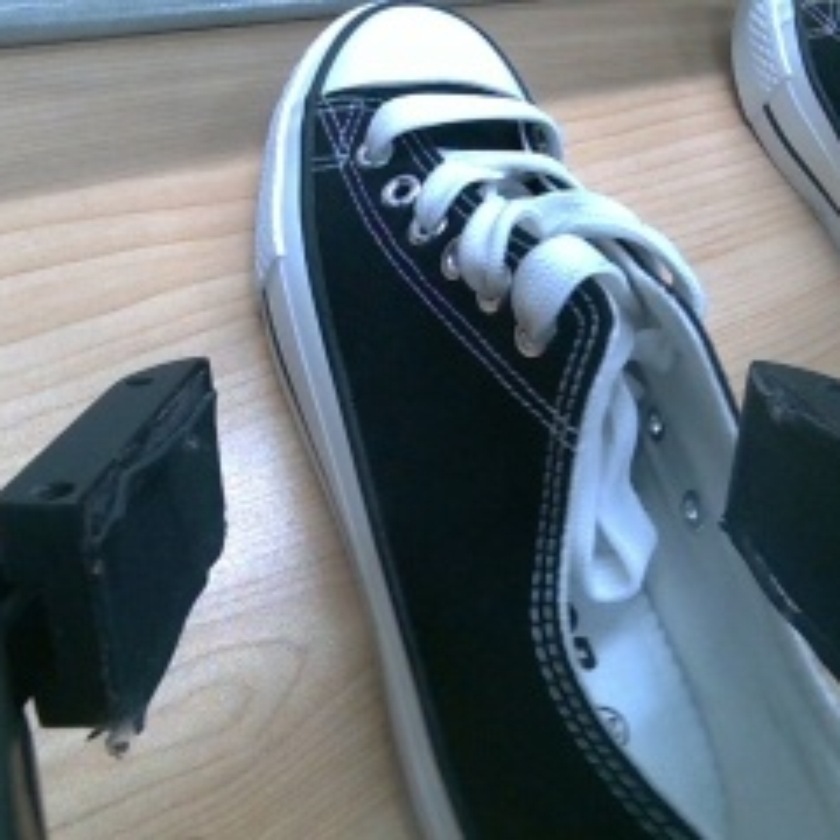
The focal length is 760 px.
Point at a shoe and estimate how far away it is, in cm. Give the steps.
Pixel: (442, 271)
Endpoints: (348, 548), (727, 385)
Size in pixels = √((727 − 348)² + (548 − 385)²) = 413 px
True size ≈ 8.6 cm
Depth = focal length × true size ÷ size in pixels = 760 × 8.6 ÷ 413 = 15.8 cm
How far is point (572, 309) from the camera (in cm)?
13.9
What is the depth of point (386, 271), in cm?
17.1
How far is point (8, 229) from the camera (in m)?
0.196
